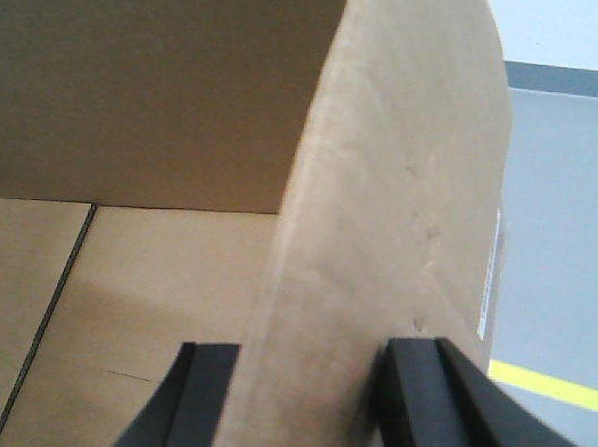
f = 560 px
When the spot at <350, 371> and the spot at <502, 75> are compared by camera distance, the farther is the spot at <502, 75>.
The distance from the spot at <336, 63> to the spot at <502, 75> is 122 mm.
In this image, the depth of the spot at <453, 107> is roughly 148 mm.
The distance of the thin white strip at <485, 309> from the box at <399, 174> is about 119 mm.
Looking at the box at <399, 174> and the thin white strip at <485, 309>, the one further back is the thin white strip.
The spot at <341, 217> lies at roughly 94 mm from the camera.
